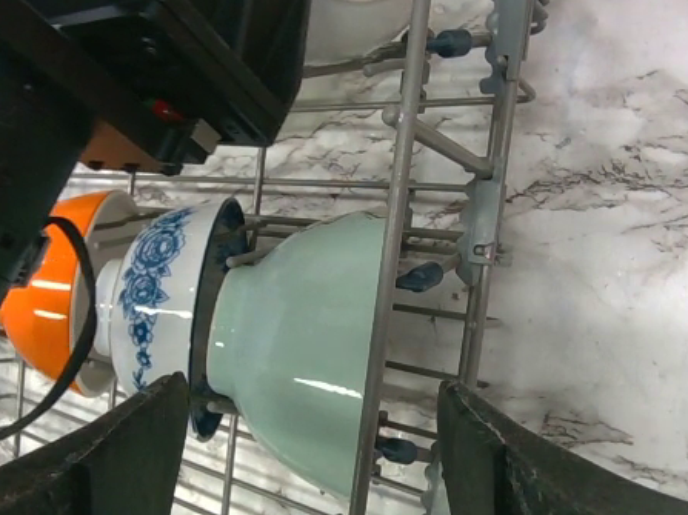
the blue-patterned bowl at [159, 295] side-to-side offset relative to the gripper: left 0.064 meters
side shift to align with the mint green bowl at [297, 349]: left 0.006 meters
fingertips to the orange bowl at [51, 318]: 0.195 meters
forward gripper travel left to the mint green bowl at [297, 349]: 0.043 meters
